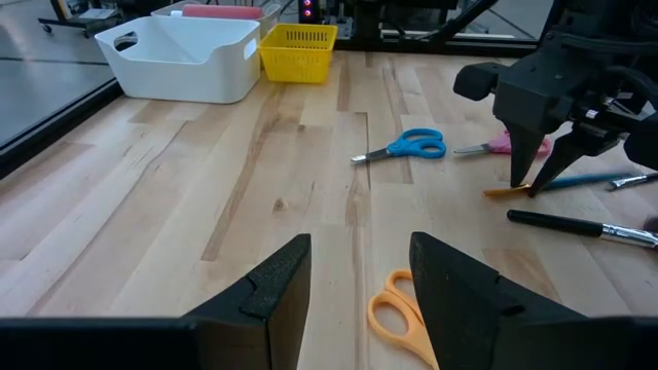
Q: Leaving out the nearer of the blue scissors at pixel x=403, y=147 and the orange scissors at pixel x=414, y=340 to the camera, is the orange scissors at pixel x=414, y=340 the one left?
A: no
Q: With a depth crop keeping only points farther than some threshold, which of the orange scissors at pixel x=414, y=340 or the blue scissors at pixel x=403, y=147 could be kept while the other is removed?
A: the blue scissors
